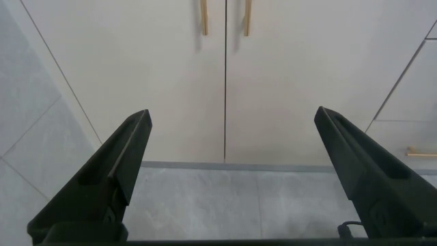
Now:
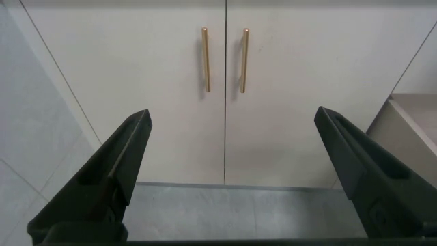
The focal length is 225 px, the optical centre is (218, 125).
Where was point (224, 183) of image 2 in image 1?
[224, 162]
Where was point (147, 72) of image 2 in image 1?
[132, 13]
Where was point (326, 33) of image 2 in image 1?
out of view
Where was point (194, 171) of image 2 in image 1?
[191, 147]
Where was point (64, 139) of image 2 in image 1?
[38, 100]
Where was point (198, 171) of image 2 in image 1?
[195, 147]
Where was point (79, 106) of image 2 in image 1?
[56, 63]
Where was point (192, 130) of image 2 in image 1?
[188, 94]
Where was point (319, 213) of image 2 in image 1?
[330, 195]
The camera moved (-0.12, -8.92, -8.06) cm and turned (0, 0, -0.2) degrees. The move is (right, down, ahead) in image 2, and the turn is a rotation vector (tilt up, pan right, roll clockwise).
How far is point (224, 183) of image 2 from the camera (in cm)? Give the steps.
In image 1: (224, 162)
Lens distortion: small
Without the rotation = (224, 162) rotated by (0, 0, 0.2) degrees = (224, 162)
Shift in y = 162 − 183 = -21 px
Pixels from centre = 162 − 125 = 37 px
Depth = (focal length × move down − pixels from centre × move ahead) / shift = (225 × (-8.92) − 37 × (-8.06)) / (-21) = (-2007 − (-298.22)) / (-21) = -1708.78 / (-21) = 81.4 cm
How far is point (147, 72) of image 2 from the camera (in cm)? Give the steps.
In image 1: (132, 13)
Lens distortion: small
Without the rotation = (132, 13) rotated by (0, 0, 0.2) degrees = (132, 13)
Shift in y = 13 − 72 = -59 px
Pixels from centre = 13 − 125 = -112 px
Depth = (focal length × move down − pixels from centre × move ahead) / shift = (225 × (-8.92) − (-112) × (-8.06)) / (-59) = (-2007 − 902.72) / (-59) = -2909.72 / (-59) = 49.3 cm
